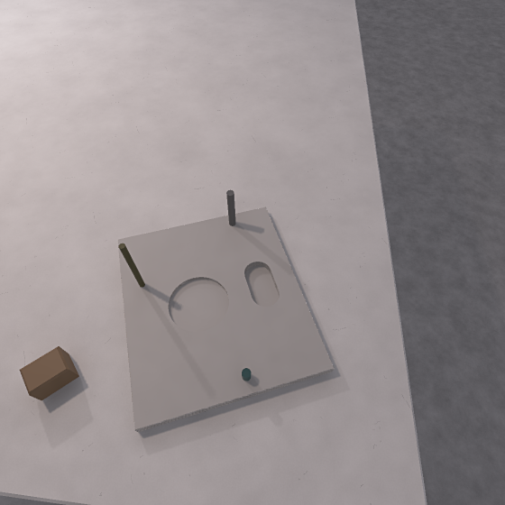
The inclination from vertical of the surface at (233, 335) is 90°.
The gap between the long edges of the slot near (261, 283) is 25 millimeters.
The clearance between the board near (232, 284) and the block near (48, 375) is 40 millimeters.
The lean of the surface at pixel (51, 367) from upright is 90°.
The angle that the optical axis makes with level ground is 55°.
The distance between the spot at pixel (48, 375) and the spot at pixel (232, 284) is 156 millimeters.
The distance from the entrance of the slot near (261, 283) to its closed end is 7 millimeters.
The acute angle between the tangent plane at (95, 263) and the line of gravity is 90°.
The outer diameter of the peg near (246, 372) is 7 millimeters.
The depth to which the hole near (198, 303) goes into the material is 4 millimeters.
